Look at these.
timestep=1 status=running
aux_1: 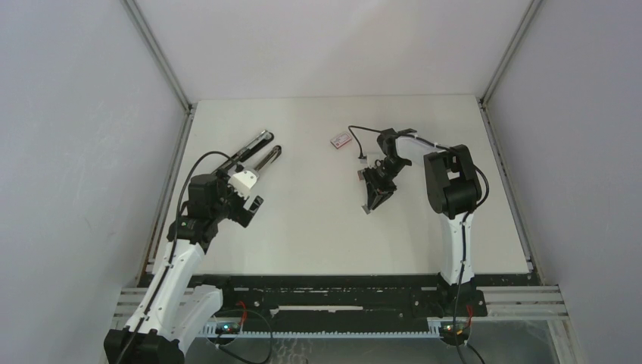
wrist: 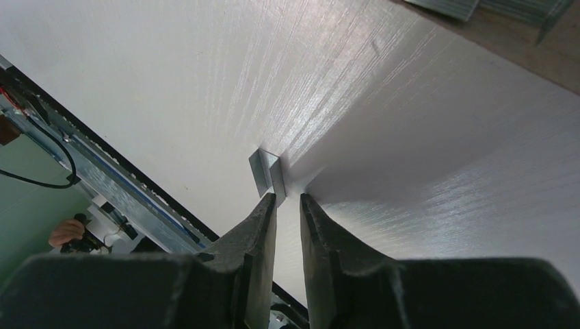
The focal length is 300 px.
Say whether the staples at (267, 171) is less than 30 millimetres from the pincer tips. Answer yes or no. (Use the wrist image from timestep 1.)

Yes

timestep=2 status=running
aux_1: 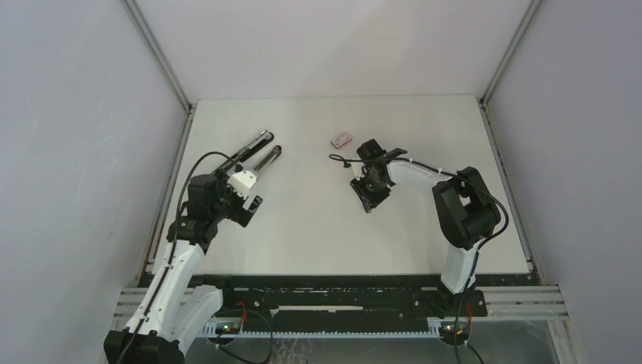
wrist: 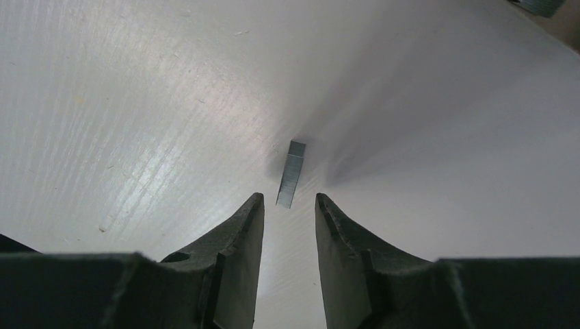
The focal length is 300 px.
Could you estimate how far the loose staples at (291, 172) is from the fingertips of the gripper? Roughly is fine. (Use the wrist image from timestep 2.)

13 millimetres

